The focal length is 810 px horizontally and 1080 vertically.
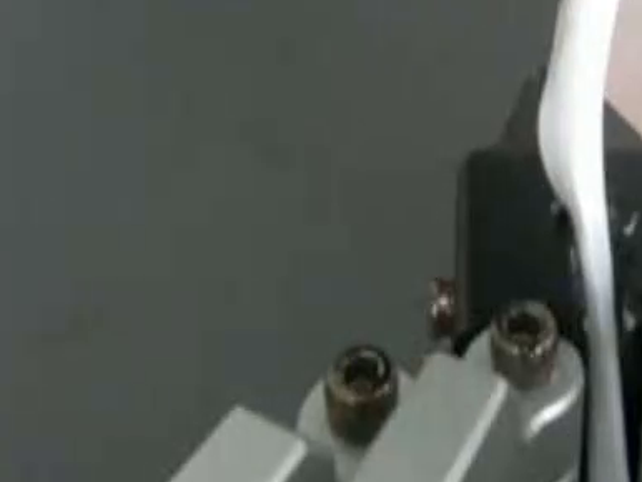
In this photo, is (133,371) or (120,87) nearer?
(133,371)

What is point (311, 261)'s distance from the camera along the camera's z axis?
1.150 feet

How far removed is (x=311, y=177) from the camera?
0.38 m

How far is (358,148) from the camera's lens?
396 millimetres

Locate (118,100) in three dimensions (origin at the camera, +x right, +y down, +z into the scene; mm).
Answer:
(-89, -49, 390)

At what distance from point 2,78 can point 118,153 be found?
0.06 m

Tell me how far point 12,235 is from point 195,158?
76 mm

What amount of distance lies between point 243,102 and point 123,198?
0.07 m

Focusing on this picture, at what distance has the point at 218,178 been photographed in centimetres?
37.1

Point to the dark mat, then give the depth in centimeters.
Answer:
[24, 167], 36.0 centimeters

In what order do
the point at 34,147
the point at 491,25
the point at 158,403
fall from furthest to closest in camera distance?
the point at 491,25
the point at 34,147
the point at 158,403

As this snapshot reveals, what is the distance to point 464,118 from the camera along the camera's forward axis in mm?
421

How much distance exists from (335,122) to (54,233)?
13.2 centimetres

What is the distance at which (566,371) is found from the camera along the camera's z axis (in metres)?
0.09

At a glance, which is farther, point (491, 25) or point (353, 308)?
point (491, 25)

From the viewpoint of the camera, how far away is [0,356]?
31.0 centimetres

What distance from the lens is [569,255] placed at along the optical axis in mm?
106

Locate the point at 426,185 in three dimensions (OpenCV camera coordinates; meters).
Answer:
(0.052, -0.020, 0.388)
